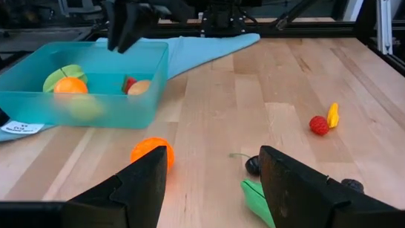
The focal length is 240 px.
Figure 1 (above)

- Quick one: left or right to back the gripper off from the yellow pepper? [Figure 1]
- left
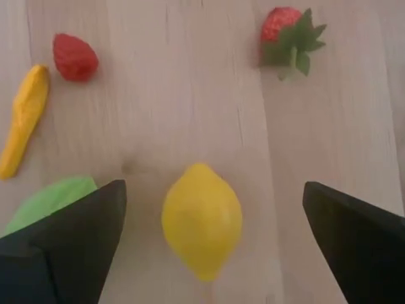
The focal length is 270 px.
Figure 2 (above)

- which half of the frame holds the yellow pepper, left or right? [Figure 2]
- left
